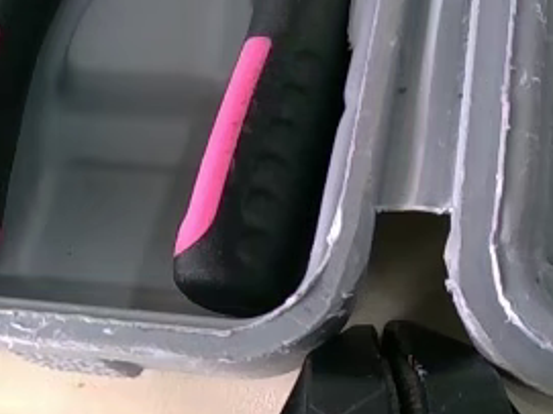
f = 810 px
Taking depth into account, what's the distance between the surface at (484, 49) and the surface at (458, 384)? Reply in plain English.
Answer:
Estimated: 35 mm.
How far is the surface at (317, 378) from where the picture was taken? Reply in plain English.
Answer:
The depth is 77 mm.
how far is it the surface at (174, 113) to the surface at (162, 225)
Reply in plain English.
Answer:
Estimated: 15 mm.
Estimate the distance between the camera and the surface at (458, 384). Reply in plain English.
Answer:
Around 77 mm.
